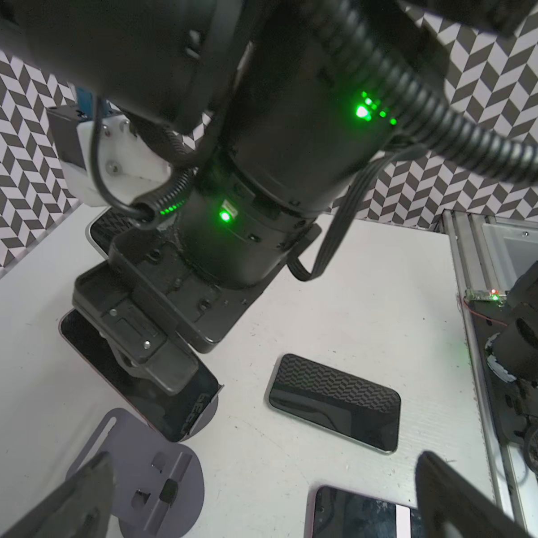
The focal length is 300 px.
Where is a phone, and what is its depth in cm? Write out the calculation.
Location: (318, 393)
Opposite edges: (328, 429), (350, 373)
Size in pixels = sqrt((350 - 328)**2 + (429 - 373)**2) = 60 px
Actual size ~ 6.6 cm
Distance from the camera = focal length * actual size / size in pixels = 300 * 6.6 / 60 = 33.0 cm
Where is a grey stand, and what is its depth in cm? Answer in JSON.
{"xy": [157, 507], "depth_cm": 24.2}
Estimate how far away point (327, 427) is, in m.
0.330
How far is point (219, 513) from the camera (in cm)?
28.7
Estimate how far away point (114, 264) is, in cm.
13.8
